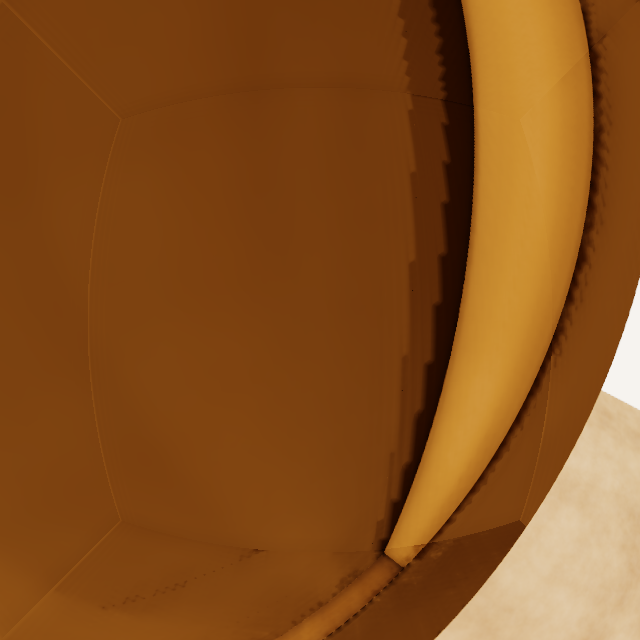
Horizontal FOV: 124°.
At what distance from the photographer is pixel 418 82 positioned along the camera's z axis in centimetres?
10.1

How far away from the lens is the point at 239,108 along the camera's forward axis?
0.205 feet

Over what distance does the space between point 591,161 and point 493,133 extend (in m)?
0.066

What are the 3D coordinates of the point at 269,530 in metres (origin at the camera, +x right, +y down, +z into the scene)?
(-0.032, 0.134, 0.154)

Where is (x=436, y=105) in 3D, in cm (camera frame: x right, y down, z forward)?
(5.9, -10.9, 11.5)

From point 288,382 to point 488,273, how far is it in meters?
0.167

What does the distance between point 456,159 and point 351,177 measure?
0.307 ft

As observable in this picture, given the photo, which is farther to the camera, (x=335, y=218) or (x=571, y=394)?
(x=335, y=218)

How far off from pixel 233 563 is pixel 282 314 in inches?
6.84

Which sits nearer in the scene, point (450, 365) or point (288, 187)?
point (288, 187)

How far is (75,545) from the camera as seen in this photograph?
6.4cm

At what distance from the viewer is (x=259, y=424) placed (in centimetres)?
11.2

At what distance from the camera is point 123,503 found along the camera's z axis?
0.078m

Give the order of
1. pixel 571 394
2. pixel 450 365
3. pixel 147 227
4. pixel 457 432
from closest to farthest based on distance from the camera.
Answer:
pixel 571 394 → pixel 147 227 → pixel 450 365 → pixel 457 432

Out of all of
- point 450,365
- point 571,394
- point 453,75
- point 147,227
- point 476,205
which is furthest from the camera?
point 450,365

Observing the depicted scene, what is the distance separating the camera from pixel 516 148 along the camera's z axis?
134 millimetres

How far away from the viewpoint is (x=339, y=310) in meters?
0.120

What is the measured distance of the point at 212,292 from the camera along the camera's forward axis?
3.13 inches

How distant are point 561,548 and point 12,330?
120.5 centimetres

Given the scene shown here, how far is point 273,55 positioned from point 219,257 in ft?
0.205

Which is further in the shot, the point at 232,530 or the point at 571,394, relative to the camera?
the point at 232,530

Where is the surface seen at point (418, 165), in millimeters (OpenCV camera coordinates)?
(47, -73, 121)

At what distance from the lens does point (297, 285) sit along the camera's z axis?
100 millimetres
